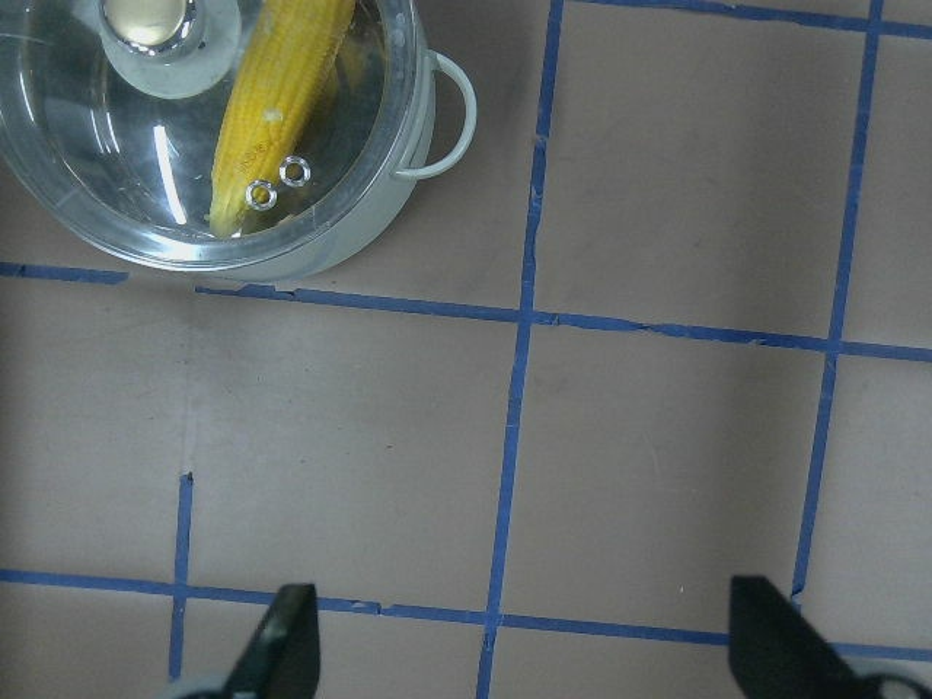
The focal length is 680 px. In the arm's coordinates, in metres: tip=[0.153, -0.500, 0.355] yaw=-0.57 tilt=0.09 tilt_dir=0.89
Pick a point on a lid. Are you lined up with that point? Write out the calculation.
Lid: at (114, 95)
Going straight down, the gripper lands at: (482, 417)
Offset right in the image ≈ -0.224 m
Offset up in the image ≈ 0.215 m
Image right, in the arm's axes = (cos(yaw), sin(yaw)) = (cos(-0.57), sin(-0.57)) = (0.842, -0.540)
Image up, in the arm's axes = (-sin(yaw), cos(yaw)) = (0.540, 0.842)
Move = offset right × image right + offset up × image up = -0.224 × (0.842, -0.540) + 0.215 × (0.540, 0.842) = (-0.073, 0.302) m
Target = tip + move = (0.153, -0.500) + (-0.073, 0.302) = (0.080, -0.198) m
Distance to move = √((-0.073)² + 0.302²) = 0.311 m
Lined up (within 0.02 m)? 0.311 ≥ 0.02, so no
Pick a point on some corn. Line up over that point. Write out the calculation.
Corn: at (286, 66)
Going straight down, the gripper lands at: (482, 417)
Offset right in the image ≈ -0.114 m
Offset up in the image ≈ 0.225 m
Image right, in the arm's axes = (cos(yaw), sin(yaw)) = (cos(-0.57), sin(-0.57)) = (0.842, -0.540)
Image up, in the arm's axes = (-sin(yaw), cos(yaw)) = (0.540, 0.842)
Move = offset right × image right + offset up × image up = -0.114 × (0.842, -0.540) + 0.225 × (0.540, 0.842) = (0.026, 0.251) m
Target = tip + move = (0.153, -0.500) + (0.026, 0.251) = (0.179, -0.249) m
Distance to move = √(0.026² + 0.251²) = 0.252 m
Lined up before the move (within 0.02 m)? 0.252 ≥ 0.02, so no
